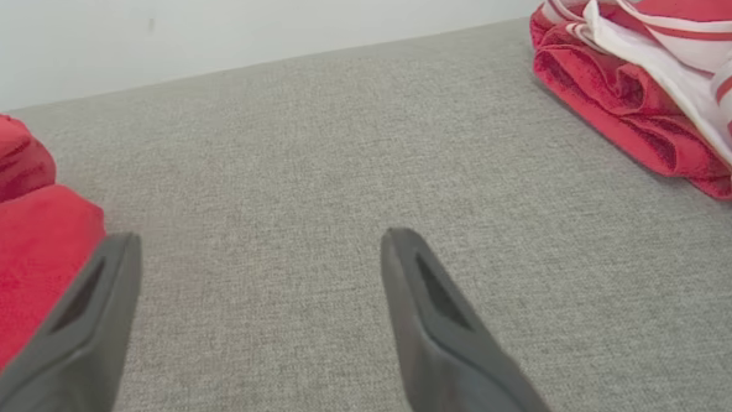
Point 210,375 lies at roughly 18.6 cm from the camera.
The camera is separated from point 706,373 by 18.0 cm.
From the camera's viewpoint, the farther of point 649,215 and point 325,131 is point 325,131.
In this image, the depth of point 590,176 is roughly 25.5 cm.
From where the picture was taken, point 555,72 is about 32.3 cm away.
A string stretched from point 210,375 to point 649,215 would measure 16.5 cm.
The camera's distance to point 239,128 comes out to 31.8 cm.
